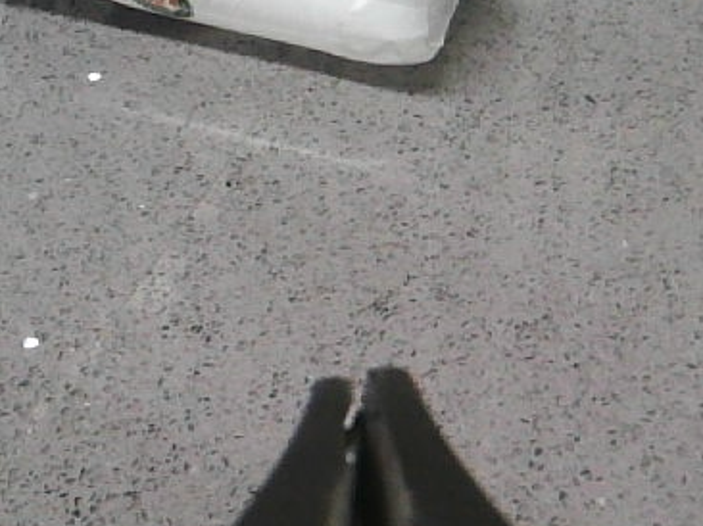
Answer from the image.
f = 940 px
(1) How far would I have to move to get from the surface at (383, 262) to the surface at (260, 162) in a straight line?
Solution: ~70 millimetres.
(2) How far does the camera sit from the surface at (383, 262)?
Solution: ~343 millimetres.
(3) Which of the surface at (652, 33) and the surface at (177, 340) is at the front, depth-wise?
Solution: The surface at (177, 340).
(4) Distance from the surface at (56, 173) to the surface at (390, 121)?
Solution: ~135 millimetres.
